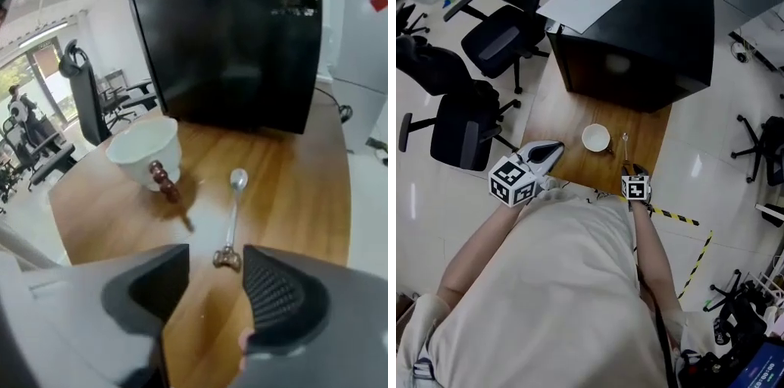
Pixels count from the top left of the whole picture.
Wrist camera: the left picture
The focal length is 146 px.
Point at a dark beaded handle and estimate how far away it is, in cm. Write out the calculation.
Position in the image: (162, 178)
Edge pixels: (152, 165), (177, 202)
Span in pixels = √((177 - 152)² + (202 - 165)²) = 45 px
True span ≈ 4.9 cm
Distance = focal length · true span / span in pixels = 146 · 4.9 / 45 = 15.9 cm
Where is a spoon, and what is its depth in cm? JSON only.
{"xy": [234, 214], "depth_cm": 18.2}
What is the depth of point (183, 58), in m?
0.242
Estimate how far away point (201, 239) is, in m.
0.165
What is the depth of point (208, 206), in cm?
19.4
